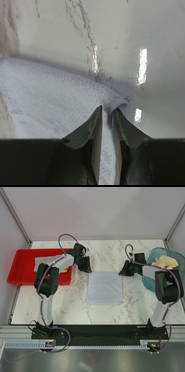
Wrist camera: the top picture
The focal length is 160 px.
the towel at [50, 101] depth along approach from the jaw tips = 0.051 metres.
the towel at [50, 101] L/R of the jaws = Left.
